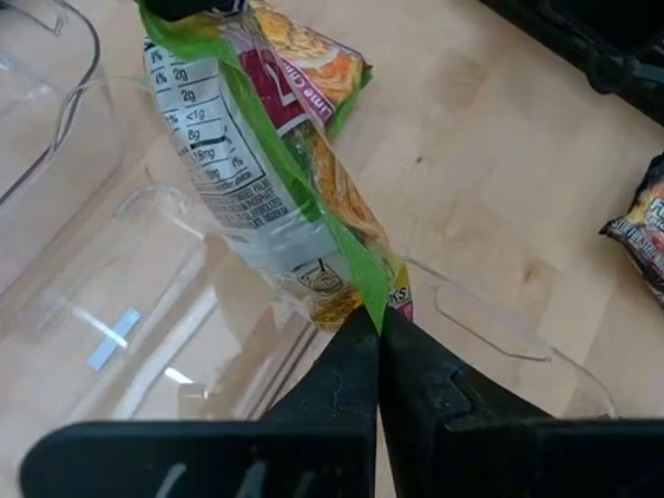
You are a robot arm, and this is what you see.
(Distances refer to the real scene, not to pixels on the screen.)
The distance separating pixel column 623, row 414 and pixel column 329, row 68 is roughly 14 inches.
The Euclidean distance from pixel column 505, row 116 to pixel column 422, row 50 measures 4 inches.
The estimated depth of pixel column 505, row 116 from the camera is 16 inches.
